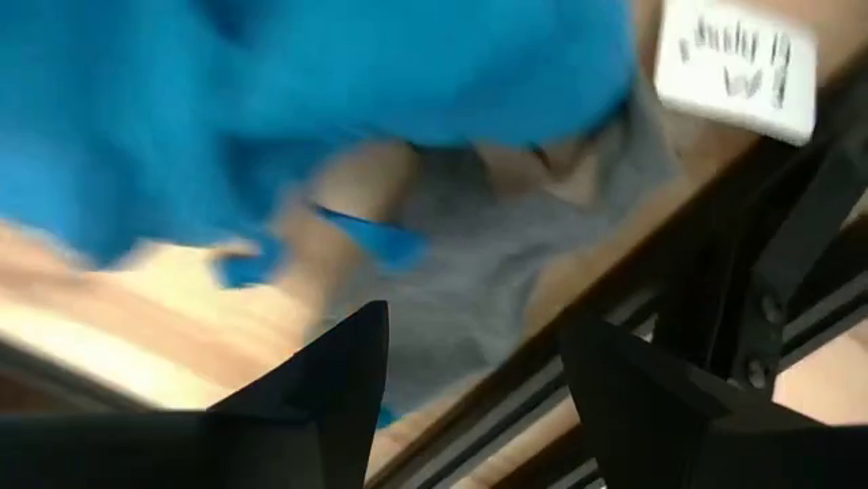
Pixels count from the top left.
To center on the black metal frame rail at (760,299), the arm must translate right.
